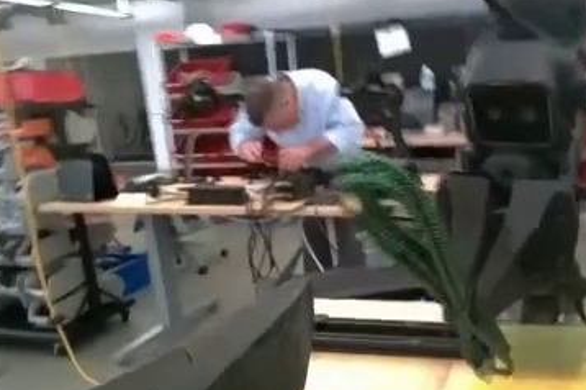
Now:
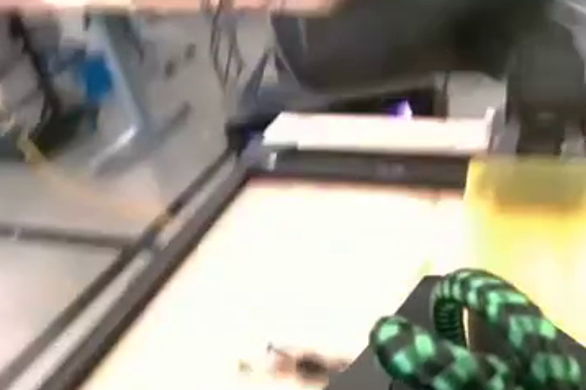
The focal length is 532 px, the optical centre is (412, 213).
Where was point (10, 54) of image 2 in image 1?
[65, 255]
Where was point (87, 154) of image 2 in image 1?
[113, 347]
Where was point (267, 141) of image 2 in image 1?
hidden
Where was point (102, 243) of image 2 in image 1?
out of view
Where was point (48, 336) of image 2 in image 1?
out of view
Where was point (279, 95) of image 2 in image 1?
[307, 287]
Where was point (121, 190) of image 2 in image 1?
hidden
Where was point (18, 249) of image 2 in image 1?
out of view
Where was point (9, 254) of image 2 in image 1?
out of view
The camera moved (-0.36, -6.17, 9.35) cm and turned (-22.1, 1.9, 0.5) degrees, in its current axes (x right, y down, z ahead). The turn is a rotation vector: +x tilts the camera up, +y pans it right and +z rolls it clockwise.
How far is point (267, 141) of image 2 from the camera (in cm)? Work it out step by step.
Match in image 1: hidden, so can't triangulate
Depth ≈ 74.8 cm
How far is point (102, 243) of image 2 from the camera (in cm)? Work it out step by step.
Match in image 1: out of view, so can't triangulate
Depth ≈ 212.4 cm
